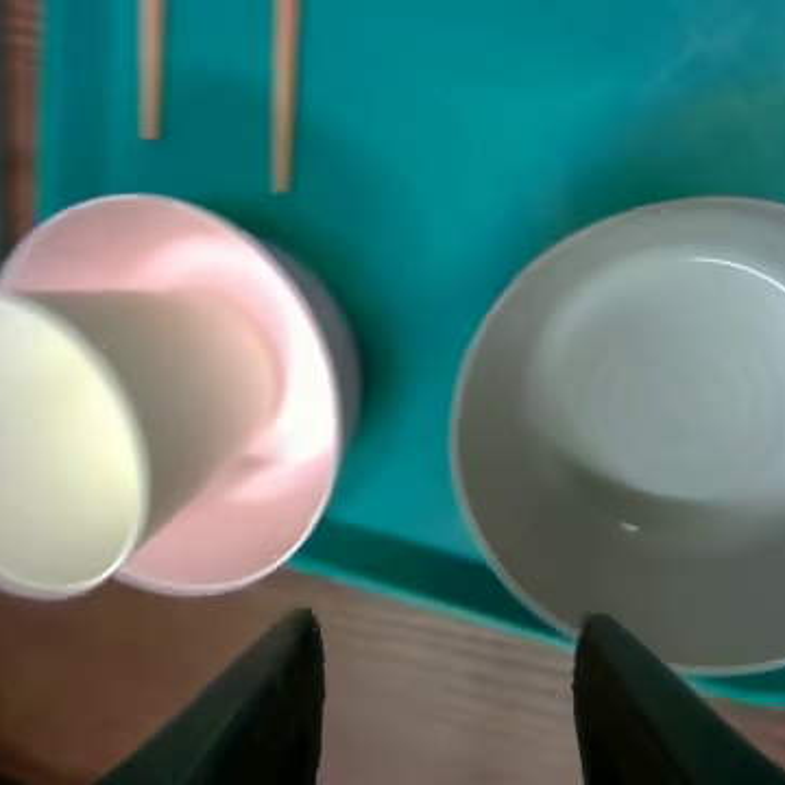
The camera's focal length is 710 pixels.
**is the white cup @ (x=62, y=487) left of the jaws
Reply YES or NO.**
YES.

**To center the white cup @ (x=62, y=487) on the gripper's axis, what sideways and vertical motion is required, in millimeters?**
Left 99mm, down 27mm.

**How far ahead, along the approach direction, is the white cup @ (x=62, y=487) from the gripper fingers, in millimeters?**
82mm.

